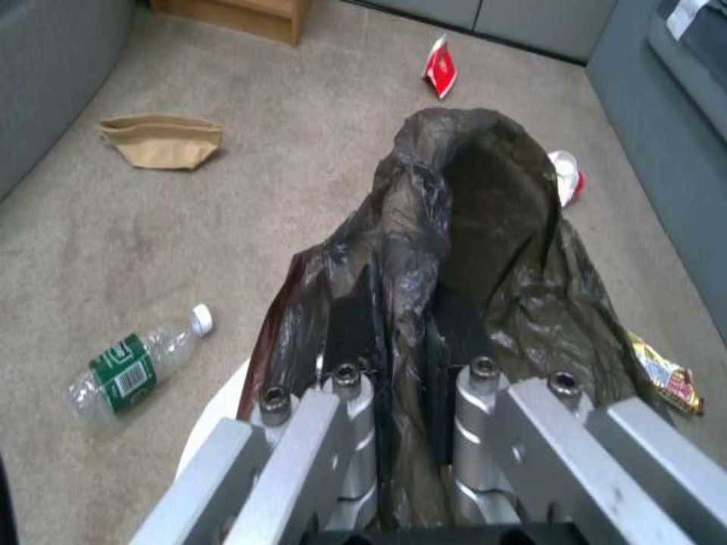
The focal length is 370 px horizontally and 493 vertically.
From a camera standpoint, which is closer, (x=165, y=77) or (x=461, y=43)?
(x=165, y=77)

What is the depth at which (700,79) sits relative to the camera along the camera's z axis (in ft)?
2.714

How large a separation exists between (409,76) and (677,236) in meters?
0.736

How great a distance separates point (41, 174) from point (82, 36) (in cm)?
22.5

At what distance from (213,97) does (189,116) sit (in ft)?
0.258

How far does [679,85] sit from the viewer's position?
89.0 centimetres

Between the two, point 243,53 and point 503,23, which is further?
point 503,23

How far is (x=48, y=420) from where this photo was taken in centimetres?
47.0

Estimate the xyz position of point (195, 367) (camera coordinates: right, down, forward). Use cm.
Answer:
(-24.2, 9.8, 53.6)

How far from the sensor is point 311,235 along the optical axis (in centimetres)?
70.0

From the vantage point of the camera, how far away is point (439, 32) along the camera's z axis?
4.183ft

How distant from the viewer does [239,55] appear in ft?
3.191

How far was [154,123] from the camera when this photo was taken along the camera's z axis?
28.19 inches

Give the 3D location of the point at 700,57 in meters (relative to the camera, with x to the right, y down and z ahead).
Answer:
(0.766, -0.374, 0.834)

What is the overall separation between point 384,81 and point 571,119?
0.577m

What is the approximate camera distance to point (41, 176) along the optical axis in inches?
25.59

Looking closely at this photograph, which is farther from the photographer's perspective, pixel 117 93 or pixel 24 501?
pixel 117 93

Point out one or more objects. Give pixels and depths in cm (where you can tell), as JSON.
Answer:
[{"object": "trash bin", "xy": [485, 226]}, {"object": "plastic bottle", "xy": [140, 364], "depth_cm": 46.8}]
